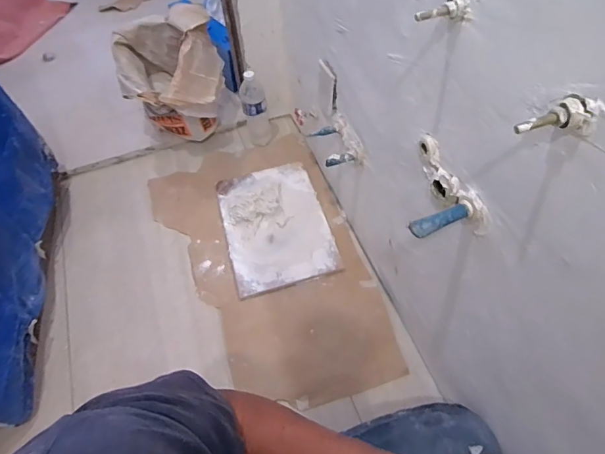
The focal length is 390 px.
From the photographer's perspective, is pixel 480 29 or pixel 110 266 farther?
pixel 110 266

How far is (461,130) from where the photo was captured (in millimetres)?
525

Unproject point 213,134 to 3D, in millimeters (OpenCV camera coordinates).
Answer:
(-311, -325, 1359)

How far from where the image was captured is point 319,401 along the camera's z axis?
3.058ft

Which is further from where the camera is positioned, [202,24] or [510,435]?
[202,24]

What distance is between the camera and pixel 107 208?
1.249 meters

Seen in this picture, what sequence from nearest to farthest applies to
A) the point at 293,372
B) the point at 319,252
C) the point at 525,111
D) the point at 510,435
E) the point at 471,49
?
the point at 525,111 < the point at 471,49 < the point at 510,435 < the point at 293,372 < the point at 319,252

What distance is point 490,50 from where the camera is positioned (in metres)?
0.432

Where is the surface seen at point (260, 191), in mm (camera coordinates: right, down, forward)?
(-128, -108, 1183)

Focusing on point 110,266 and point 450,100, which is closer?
point 450,100

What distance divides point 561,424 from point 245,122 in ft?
3.774

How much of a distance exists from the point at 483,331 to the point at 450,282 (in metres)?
0.095

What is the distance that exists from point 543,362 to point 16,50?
209.0 cm

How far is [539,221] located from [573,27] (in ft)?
0.681

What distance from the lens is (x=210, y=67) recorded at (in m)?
1.149

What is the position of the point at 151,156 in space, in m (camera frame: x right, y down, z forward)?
(-0.511, -0.242, 1.326)

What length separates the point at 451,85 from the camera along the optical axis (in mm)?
510

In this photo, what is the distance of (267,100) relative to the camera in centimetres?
130.4

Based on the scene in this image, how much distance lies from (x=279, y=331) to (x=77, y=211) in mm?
767

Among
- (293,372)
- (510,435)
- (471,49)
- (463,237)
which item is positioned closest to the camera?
(471,49)

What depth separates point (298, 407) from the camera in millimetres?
925

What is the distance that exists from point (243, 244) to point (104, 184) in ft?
1.787

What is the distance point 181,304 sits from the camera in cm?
107.9
